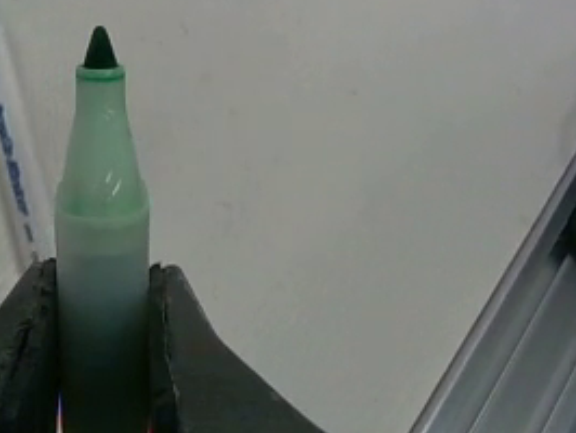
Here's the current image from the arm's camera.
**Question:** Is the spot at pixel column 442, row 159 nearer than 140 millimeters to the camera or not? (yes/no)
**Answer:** no

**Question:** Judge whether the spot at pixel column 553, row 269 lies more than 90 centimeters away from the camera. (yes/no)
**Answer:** no

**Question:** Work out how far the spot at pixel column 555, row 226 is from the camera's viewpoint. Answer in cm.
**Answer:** about 36.9 centimeters

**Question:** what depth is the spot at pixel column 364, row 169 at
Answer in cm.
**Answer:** about 31.2 centimeters

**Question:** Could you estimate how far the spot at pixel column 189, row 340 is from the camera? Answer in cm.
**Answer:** about 10.6 centimeters

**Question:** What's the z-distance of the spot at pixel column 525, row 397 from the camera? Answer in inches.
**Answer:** about 13.7 inches

